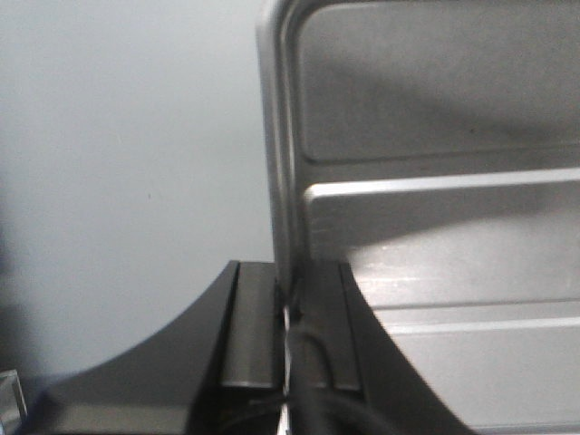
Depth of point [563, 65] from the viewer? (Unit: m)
Estimated at 0.109 meters.
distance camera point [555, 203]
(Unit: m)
0.121 meters or so.
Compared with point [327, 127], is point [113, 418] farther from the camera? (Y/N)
N
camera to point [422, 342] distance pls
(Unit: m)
Around 0.139 meters.
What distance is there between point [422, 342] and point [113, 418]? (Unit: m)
Somewhere around 0.108 meters.
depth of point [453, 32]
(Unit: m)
Point [453, 32] sits about 0.105 meters away.
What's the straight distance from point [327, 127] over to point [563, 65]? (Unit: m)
They're about 0.059 meters apart.
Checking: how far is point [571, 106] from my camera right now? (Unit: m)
Estimated at 0.113 meters.
